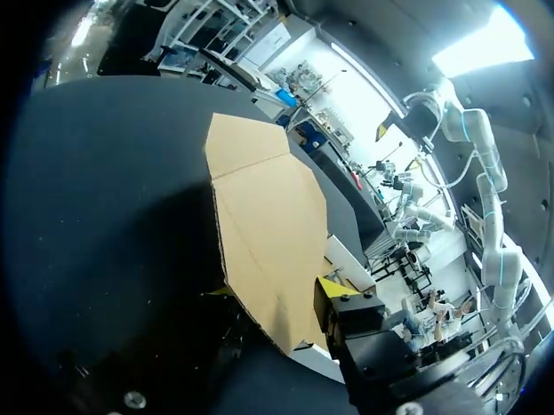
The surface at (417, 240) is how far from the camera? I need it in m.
1.434 m.
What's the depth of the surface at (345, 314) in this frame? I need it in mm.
67 mm.
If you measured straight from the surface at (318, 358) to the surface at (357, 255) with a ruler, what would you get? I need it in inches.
13.8 in.
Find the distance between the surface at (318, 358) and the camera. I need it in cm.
13.1 cm.
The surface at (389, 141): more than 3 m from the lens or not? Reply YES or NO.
YES.
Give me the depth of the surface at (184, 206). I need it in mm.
179 mm.
